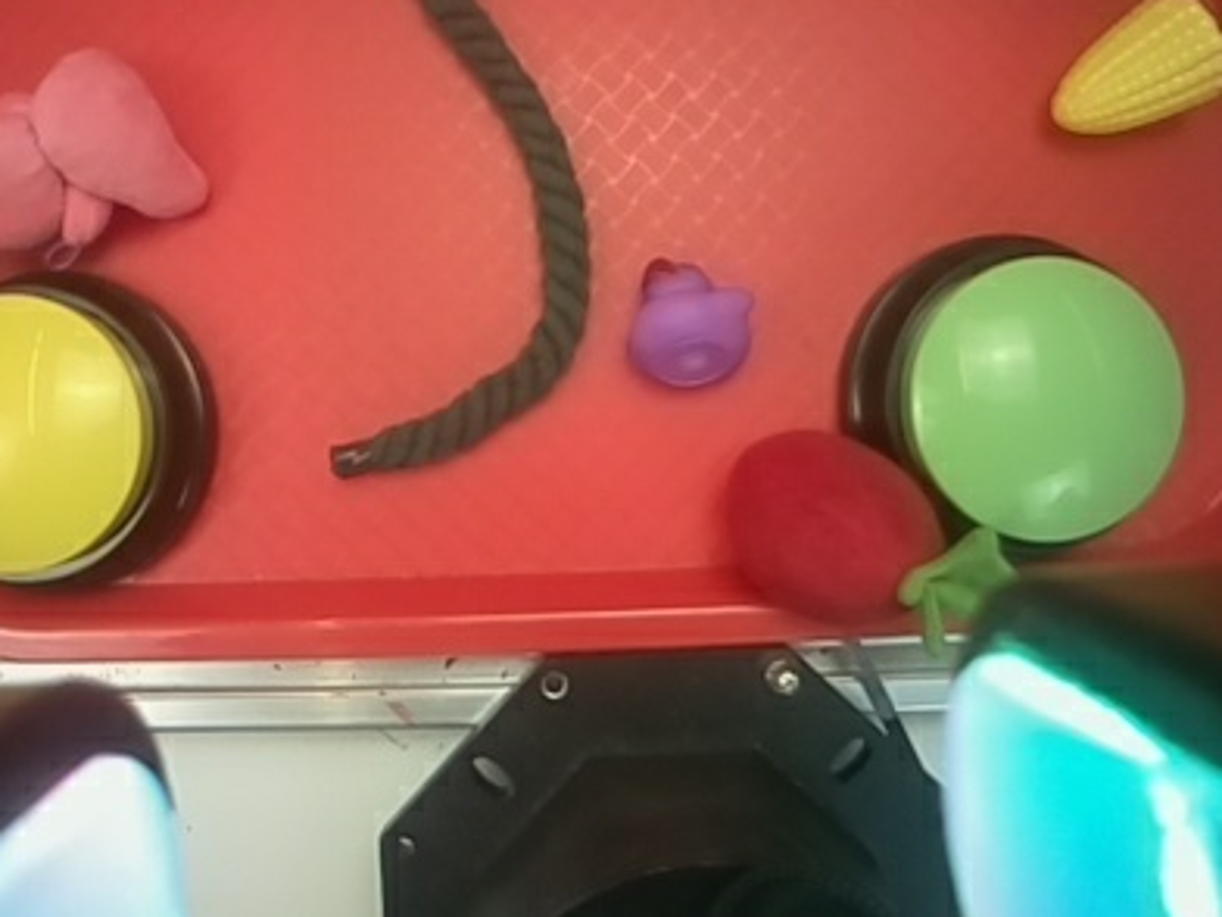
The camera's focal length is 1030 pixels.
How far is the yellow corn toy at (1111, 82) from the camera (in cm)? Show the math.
True size ≈ 5.1 cm
Edges: (1052, 113), (1219, 29)
Apparent size = sqrt((1219 - 1052)^2 + (113 - 29)^2) = 187 px
Distance = focal length * true size / apparent size = 1030 * 5.1 / 187 = 28.1 cm
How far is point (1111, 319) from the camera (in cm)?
25.7
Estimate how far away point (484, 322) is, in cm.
29.4
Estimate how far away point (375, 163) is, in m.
0.296
